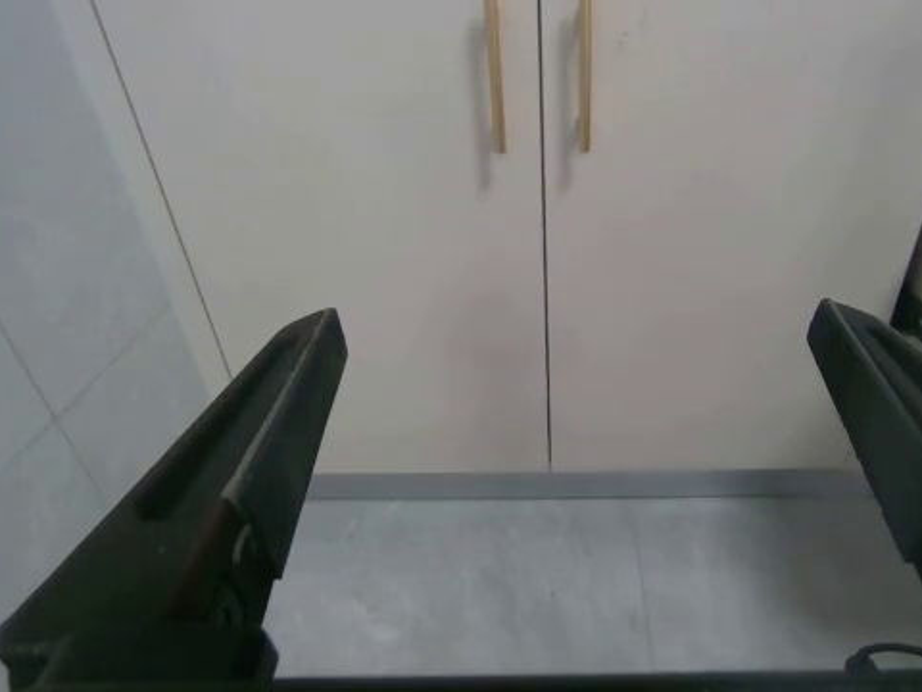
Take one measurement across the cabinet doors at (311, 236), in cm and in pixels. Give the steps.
Real size ≈ 39.2 cm
Edges: (182, 239), (543, 232)
Apparent size = √((543 - 182)² + (239 - 232)²) = 361 px
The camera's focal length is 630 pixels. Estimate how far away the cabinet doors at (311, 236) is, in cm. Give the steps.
Distance from the camera = focal length × real size / apparent size = 630 × 39.2 / 361 = 68.4 cm
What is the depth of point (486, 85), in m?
0.59
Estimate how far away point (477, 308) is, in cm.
73.9
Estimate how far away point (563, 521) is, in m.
0.96
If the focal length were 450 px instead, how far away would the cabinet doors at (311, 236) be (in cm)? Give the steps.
Distance from the camera = focal length × real size / apparent size = 450 × 39.2 / 361 = 48.9 cm
